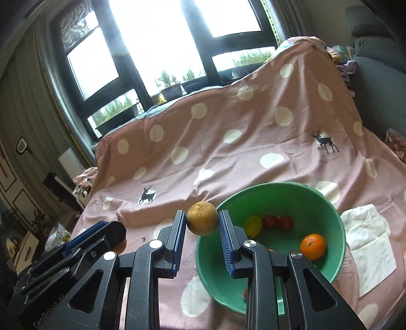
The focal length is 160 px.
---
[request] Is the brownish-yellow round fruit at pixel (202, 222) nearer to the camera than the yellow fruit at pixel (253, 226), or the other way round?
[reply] brownish-yellow round fruit
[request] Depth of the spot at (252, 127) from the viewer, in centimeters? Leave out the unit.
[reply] 51.0
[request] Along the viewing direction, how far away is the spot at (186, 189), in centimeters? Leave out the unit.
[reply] 42.1
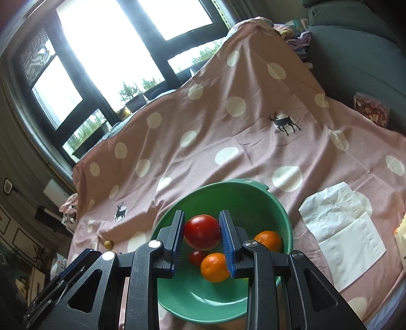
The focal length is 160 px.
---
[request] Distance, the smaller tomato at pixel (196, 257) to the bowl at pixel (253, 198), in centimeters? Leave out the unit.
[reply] 13.1
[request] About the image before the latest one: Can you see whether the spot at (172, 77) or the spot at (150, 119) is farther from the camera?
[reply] spot at (172, 77)
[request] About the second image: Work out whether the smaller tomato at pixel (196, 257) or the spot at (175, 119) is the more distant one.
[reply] spot at (175, 119)
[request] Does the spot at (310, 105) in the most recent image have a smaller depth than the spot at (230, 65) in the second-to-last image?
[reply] Yes.
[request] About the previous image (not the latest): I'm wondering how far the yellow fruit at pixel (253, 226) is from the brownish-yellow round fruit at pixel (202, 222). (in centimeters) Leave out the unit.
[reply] 16.9
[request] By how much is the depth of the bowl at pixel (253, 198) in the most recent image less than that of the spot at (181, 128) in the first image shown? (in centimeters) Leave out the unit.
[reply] 37.6
